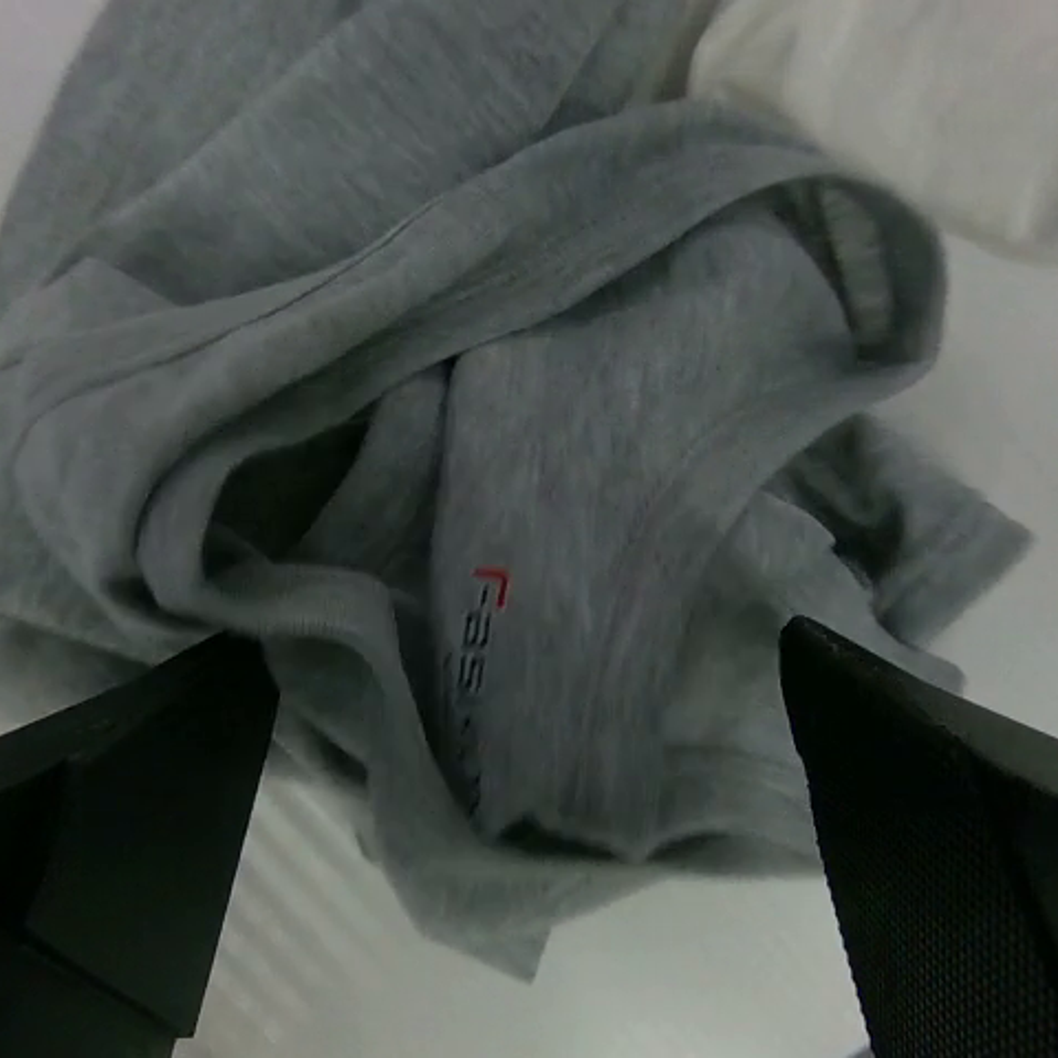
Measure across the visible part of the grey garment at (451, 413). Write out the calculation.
Physical size: about 22.4 cm
Opposite edges: (20, 179), (951, 685)
Apparent size = sqrt((951 - 20)^2 + (685 - 179)^2) = 1060 px
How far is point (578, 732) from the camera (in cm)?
12.0
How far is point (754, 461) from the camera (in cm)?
13.7
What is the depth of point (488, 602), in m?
0.120
